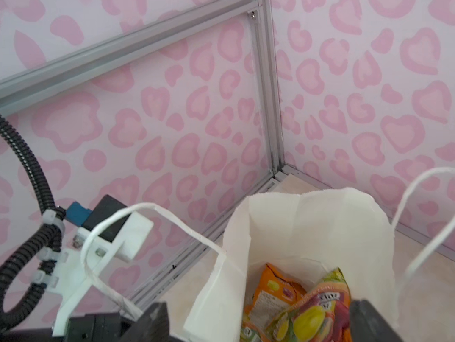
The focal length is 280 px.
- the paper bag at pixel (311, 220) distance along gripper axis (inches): 8
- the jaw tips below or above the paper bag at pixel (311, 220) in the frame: below
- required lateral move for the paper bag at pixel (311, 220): right
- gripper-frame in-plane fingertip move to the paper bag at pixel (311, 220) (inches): right by 3 and down by 5
